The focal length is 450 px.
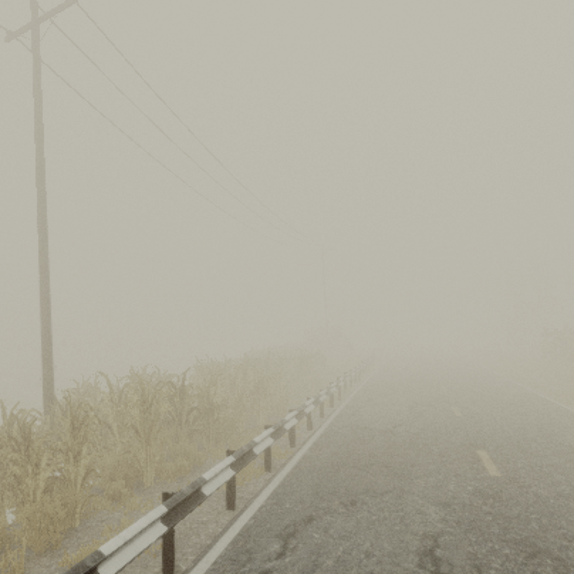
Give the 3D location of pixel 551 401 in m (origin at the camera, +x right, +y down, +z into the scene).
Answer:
(9.58, 4.30, 17.40)

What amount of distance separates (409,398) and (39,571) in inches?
569

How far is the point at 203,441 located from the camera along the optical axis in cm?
1089

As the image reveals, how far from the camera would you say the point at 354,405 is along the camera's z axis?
16.2 m

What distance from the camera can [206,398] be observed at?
11.1 metres

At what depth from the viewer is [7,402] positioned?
812 inches

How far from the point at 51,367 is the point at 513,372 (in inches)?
1109

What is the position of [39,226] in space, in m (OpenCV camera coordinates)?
(-6.72, -1.57, 11.78)

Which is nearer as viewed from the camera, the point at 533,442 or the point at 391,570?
the point at 391,570

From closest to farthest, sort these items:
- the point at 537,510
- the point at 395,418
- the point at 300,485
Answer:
the point at 537,510 < the point at 300,485 < the point at 395,418

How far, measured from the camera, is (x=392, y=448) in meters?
9.95

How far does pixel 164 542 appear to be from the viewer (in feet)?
16.4

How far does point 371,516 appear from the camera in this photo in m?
6.24

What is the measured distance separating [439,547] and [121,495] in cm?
501

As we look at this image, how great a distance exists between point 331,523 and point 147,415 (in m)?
3.90

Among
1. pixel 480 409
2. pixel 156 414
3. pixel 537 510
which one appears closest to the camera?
pixel 537 510

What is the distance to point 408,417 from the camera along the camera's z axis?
13.6 meters

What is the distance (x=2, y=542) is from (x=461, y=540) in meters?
5.80

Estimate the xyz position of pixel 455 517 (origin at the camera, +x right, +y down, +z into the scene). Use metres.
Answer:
(2.22, 3.13, 6.18)

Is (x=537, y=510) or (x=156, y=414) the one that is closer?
(x=537, y=510)

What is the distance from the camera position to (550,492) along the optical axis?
7254 millimetres

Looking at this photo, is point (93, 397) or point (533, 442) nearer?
point (533, 442)

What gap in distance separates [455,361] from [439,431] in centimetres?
2899
